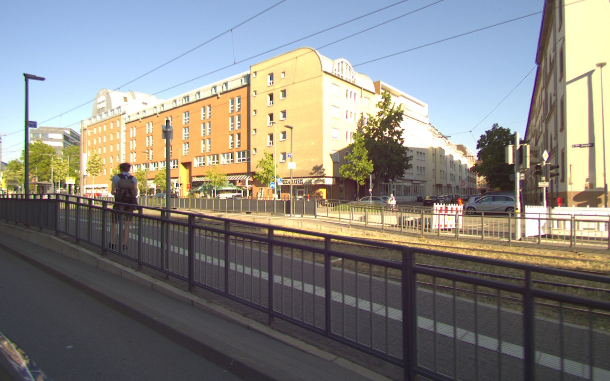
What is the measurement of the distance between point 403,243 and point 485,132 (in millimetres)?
50735

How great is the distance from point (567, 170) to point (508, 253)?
1554cm

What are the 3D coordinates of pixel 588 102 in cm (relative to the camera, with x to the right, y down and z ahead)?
(1566, -473, 1957)

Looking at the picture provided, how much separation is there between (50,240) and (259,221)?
9356 millimetres

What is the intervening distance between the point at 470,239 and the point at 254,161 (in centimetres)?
4021

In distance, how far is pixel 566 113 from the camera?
20.2m

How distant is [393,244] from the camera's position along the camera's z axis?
10610mm

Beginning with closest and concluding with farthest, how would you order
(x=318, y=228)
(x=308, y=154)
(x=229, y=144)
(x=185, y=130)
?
(x=318, y=228) → (x=308, y=154) → (x=229, y=144) → (x=185, y=130)

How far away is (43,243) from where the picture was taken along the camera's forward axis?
7.98 meters

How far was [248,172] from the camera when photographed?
50.9 m

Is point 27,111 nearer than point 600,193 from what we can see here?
Yes

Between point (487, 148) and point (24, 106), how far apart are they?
178 feet

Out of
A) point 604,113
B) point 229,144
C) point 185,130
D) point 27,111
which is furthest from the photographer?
point 185,130

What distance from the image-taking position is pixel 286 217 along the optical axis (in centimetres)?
1665

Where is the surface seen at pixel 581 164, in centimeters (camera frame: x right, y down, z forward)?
(1538, -141, 1977)

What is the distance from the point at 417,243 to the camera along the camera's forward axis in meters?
10.6

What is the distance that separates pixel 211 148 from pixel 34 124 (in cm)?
4701

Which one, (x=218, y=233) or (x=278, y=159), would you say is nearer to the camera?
(x=218, y=233)

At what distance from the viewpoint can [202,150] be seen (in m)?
59.0

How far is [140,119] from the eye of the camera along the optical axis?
7308 centimetres

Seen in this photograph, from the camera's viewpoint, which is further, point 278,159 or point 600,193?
point 278,159

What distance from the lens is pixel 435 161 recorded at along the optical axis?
7263 centimetres

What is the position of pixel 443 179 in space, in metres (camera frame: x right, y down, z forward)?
(30.28, -2.36, 76.67)
